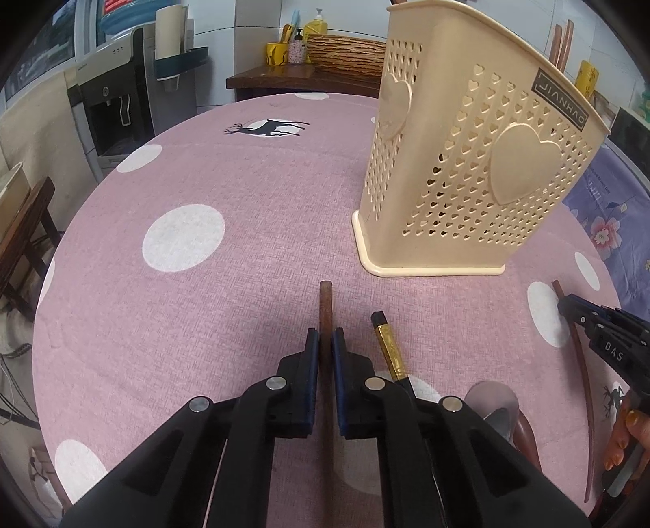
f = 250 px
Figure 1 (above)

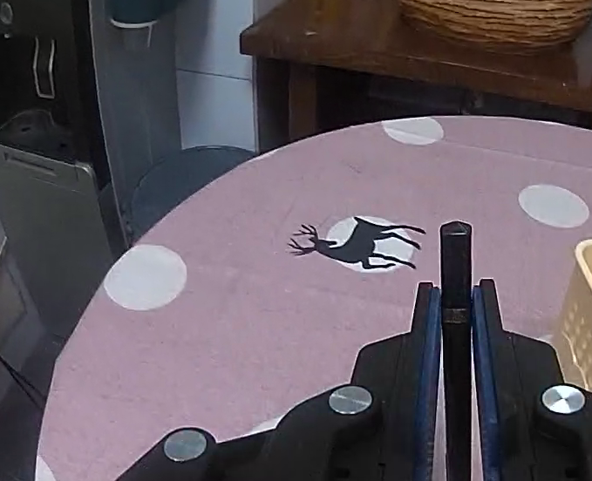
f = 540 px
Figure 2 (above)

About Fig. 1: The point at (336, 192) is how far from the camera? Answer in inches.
8.2
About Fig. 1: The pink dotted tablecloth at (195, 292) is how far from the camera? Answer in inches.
5.5
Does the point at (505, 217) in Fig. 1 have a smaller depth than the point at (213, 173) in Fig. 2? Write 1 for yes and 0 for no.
1
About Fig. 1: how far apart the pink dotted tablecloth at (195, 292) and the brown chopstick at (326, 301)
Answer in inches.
3.2
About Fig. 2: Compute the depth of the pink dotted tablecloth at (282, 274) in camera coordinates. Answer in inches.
16.6
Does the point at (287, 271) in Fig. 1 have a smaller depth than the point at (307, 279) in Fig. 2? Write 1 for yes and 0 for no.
1
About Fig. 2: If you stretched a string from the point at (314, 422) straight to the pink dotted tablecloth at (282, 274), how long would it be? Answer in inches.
13.6
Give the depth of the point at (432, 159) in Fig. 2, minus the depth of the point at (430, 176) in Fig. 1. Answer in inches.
17.3
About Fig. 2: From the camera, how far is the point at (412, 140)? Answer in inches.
22.3
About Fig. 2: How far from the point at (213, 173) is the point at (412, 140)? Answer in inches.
19.8
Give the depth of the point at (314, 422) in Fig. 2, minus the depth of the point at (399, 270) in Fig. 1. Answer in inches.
-3.3
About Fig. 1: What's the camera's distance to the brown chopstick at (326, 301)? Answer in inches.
5.7
